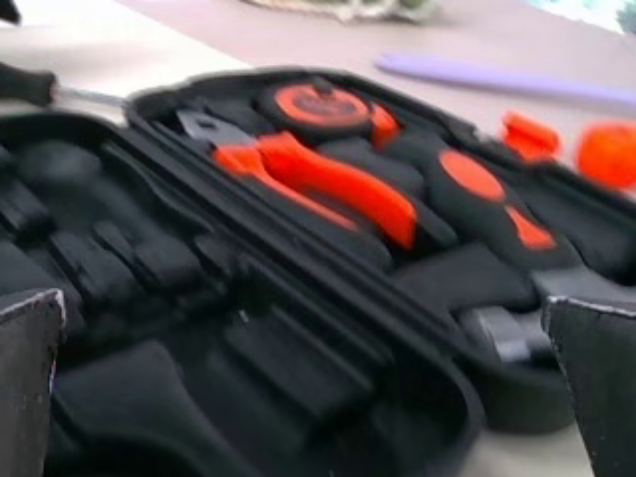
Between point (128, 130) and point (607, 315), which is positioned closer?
point (607, 315)

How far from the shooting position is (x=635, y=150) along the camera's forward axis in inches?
15.97

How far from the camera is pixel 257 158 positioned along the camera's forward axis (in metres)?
0.33

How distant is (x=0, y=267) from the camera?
239mm

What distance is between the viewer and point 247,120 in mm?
370

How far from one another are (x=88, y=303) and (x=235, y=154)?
0.355ft

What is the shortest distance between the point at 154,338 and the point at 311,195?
0.11 m

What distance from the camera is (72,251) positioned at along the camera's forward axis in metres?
0.26

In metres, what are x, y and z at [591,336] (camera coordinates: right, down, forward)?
(0.032, 0.012, 0.095)

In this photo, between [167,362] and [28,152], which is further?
[28,152]

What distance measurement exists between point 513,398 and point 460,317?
3.3cm

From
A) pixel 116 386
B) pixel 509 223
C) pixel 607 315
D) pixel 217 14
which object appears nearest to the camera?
pixel 607 315

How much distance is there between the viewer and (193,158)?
1.018 feet

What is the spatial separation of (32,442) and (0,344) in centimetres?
1.5

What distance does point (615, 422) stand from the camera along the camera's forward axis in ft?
0.29

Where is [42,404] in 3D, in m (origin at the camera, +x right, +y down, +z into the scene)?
(-0.033, 0.020, 0.091)

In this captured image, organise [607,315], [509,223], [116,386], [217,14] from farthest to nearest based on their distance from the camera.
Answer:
[217,14]
[509,223]
[116,386]
[607,315]

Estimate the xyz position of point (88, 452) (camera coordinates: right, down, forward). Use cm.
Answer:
(-5.5, 5.1, 18.2)

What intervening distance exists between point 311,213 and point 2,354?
21.3cm

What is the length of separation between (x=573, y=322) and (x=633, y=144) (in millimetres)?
336

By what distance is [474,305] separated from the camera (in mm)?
250

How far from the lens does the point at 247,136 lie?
34.9cm
